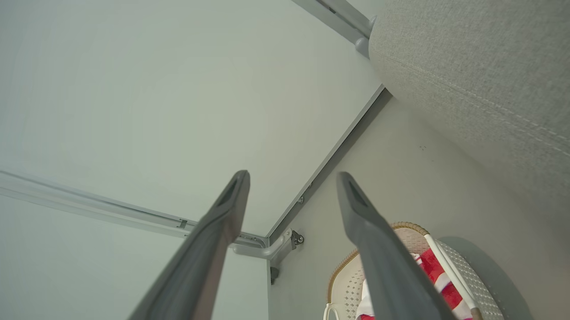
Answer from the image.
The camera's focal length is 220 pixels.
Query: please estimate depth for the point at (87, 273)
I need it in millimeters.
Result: 652 mm
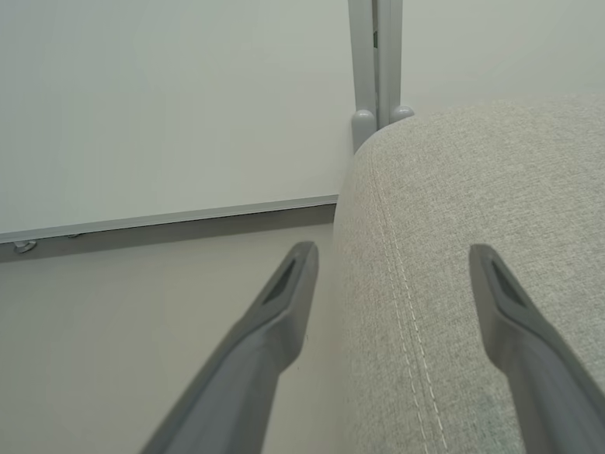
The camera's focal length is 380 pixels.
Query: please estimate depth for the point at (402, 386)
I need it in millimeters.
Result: 168 mm
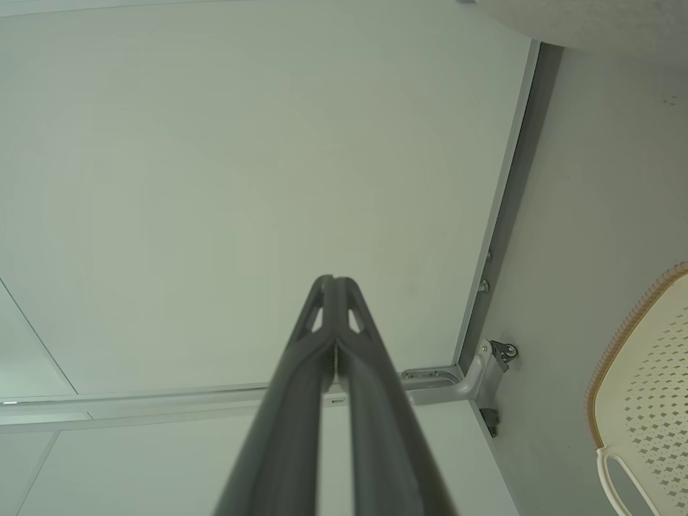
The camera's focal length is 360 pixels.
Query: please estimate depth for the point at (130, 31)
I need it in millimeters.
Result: 556 mm
